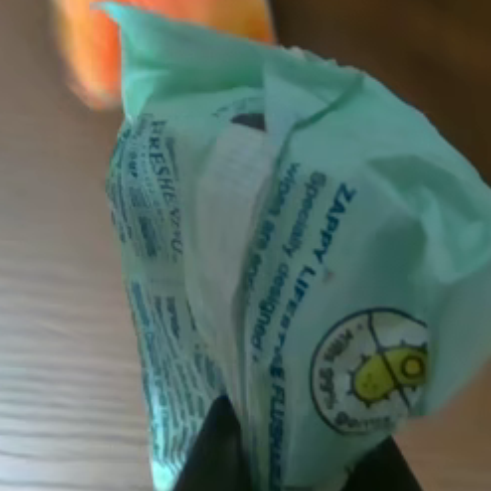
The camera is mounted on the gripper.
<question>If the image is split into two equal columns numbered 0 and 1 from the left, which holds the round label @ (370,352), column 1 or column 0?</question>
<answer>Column 1</answer>
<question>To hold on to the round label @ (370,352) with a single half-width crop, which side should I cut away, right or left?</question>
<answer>Left</answer>
